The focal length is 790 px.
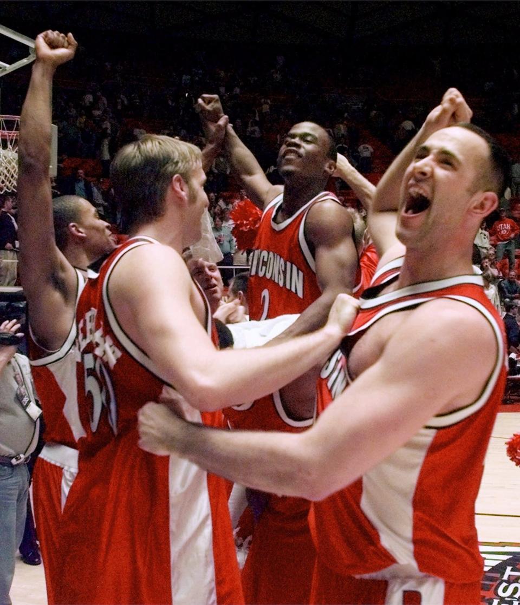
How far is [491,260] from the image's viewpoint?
13016 millimetres

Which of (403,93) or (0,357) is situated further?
(403,93)

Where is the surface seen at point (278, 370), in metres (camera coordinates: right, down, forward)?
(0.04, 0.15, 1.79)

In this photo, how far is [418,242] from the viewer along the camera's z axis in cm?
196

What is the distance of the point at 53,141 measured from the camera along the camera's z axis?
535cm

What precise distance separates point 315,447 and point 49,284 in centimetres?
138

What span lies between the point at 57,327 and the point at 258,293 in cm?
142

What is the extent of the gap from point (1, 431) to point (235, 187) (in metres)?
13.7

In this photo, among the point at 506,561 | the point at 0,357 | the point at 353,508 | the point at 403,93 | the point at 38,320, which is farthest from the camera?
the point at 403,93

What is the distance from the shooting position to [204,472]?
2.18 metres

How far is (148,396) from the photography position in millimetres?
2092

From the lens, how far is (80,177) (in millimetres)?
14164

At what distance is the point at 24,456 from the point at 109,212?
35.3 ft

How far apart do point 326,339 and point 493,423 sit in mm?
425

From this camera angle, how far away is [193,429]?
1.74 meters

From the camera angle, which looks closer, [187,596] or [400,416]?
[400,416]

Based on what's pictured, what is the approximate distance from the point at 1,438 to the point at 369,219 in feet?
7.99

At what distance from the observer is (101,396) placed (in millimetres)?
2215

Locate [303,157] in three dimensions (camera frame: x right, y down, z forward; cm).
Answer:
(21, -70, 383)

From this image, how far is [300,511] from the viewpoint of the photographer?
335cm

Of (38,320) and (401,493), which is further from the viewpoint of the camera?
(38,320)

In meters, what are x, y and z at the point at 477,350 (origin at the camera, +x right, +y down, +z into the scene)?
(0.46, 0.10, 1.67)

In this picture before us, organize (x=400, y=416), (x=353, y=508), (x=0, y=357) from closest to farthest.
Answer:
1. (x=400, y=416)
2. (x=353, y=508)
3. (x=0, y=357)
